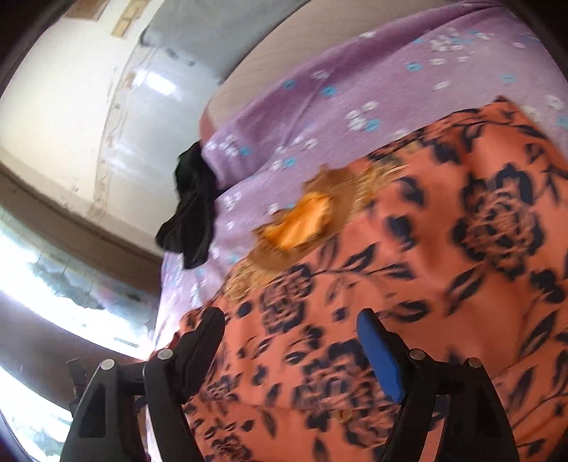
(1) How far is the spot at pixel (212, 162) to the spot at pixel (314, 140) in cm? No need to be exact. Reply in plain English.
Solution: About 28 cm apart.
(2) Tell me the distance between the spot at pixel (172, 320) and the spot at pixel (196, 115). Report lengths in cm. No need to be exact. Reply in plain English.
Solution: About 66 cm, straight-line.
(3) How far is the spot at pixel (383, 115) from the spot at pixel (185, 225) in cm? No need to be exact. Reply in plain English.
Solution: They're about 46 cm apart.
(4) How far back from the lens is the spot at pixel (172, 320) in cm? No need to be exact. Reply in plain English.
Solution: Maybe 50 cm.
